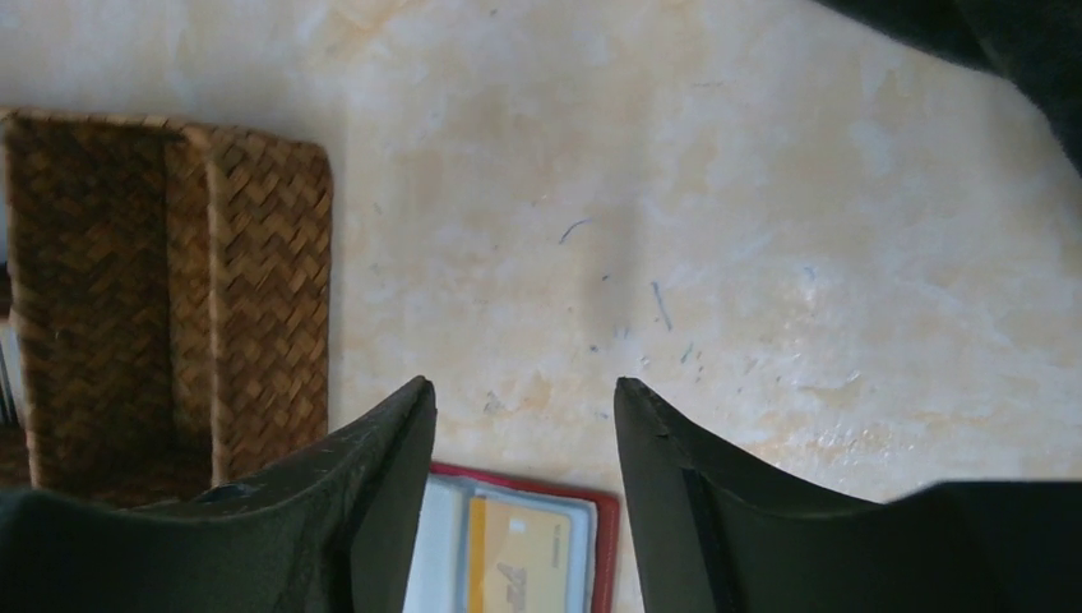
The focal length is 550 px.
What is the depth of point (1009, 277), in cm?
22.6
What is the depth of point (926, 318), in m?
0.236
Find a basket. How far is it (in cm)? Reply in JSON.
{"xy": [170, 211], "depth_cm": 31.9}
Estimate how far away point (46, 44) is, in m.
0.320
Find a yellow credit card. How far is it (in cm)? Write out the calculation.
Pixel: (519, 556)
Opposite edges: (468, 555), (568, 555)
Size in the image = 568 - 468 = 100 px
Physical size ≈ 5.4 cm
Distance = focal length * physical size / size in the image = 550 * 5.4 / 100 = 29.7 cm
